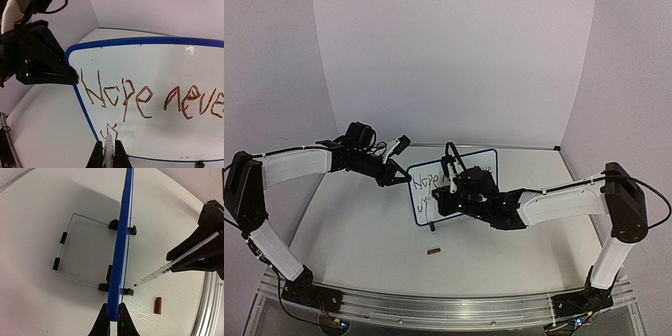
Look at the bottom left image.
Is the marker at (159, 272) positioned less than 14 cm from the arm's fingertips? yes
